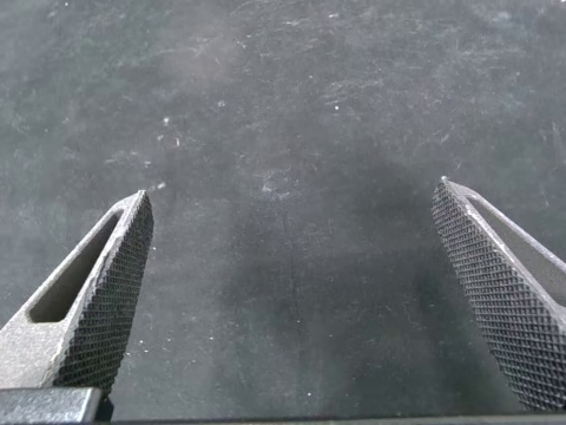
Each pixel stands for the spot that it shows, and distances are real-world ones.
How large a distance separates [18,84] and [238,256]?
0.216m

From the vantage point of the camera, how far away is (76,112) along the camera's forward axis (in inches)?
9.80

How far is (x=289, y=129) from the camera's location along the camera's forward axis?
0.794 ft

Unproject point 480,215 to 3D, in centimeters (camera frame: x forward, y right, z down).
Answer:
(10.2, 5.1, 0.1)

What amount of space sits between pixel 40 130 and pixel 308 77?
7.22 inches

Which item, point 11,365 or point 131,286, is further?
point 131,286

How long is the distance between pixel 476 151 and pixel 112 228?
0.215m

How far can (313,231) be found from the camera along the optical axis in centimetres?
21.0

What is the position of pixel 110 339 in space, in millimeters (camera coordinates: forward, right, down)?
(86, -40, 29)

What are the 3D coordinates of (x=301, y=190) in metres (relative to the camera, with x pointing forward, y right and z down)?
(0.221, 0.010, -0.013)

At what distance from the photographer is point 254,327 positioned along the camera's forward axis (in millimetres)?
186

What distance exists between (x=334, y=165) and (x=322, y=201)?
25 mm

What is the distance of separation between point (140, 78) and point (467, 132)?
22.1 centimetres

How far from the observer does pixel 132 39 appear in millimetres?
284

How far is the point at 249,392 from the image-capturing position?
0.568ft

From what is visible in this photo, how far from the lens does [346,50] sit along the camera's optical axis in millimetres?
276

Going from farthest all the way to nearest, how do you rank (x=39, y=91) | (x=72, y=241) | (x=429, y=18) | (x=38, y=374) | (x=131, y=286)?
(x=429, y=18)
(x=39, y=91)
(x=72, y=241)
(x=131, y=286)
(x=38, y=374)

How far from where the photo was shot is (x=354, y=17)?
0.961 feet

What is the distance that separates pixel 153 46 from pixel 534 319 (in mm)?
289

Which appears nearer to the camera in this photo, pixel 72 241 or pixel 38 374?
pixel 38 374

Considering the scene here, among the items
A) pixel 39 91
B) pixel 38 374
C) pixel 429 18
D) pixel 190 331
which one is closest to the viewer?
pixel 38 374

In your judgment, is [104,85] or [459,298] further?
[104,85]

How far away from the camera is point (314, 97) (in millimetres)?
254
